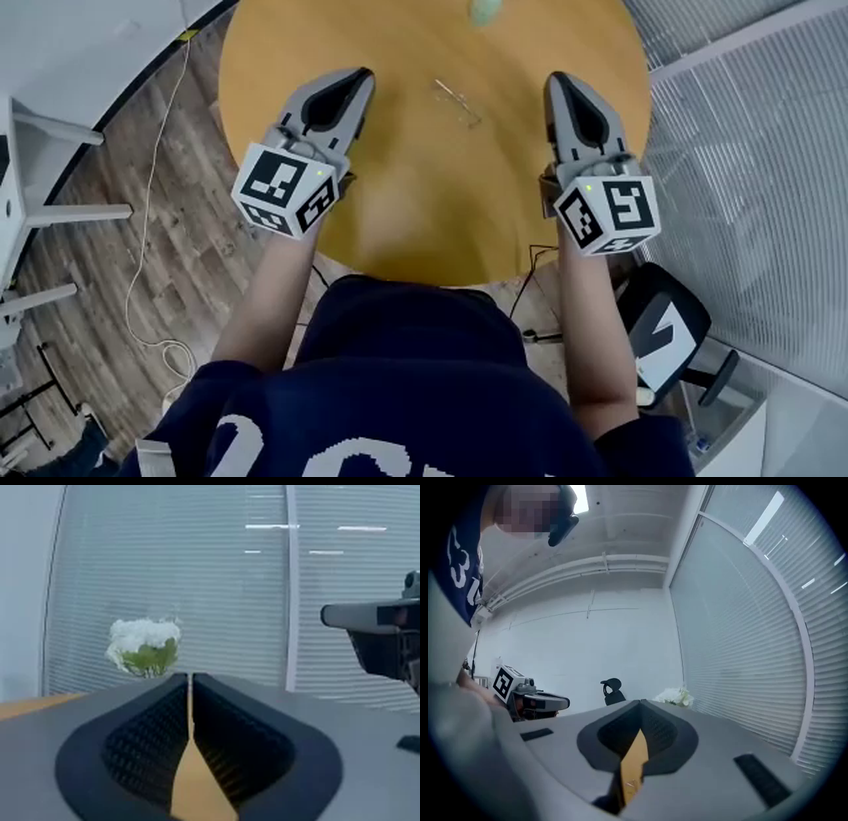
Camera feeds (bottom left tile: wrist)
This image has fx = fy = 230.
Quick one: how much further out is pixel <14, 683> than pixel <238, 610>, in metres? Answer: 0.178 m
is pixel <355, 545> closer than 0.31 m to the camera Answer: no
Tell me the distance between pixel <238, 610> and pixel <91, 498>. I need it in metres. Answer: 0.874 m
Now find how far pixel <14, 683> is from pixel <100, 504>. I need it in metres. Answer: 1.034 m
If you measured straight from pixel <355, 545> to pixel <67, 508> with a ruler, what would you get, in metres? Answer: 1.320 m
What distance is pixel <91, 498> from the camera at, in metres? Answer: 0.839 m
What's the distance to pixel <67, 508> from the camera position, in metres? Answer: 0.866 m
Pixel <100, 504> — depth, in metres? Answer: 0.840 m
